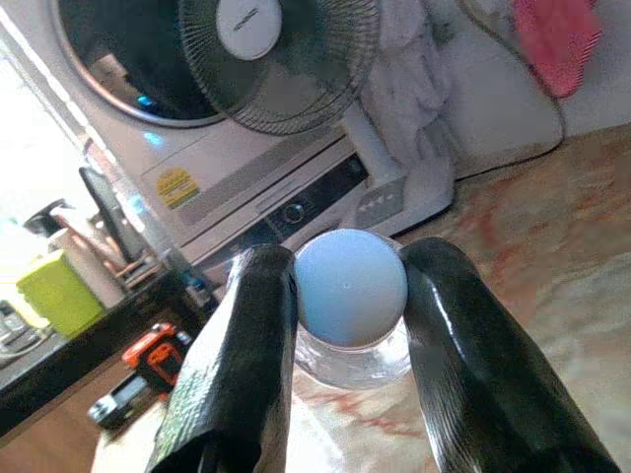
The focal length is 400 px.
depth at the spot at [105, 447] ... 22 in
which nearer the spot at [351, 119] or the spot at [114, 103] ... The spot at [351, 119]
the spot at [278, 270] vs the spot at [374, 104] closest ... The spot at [278, 270]
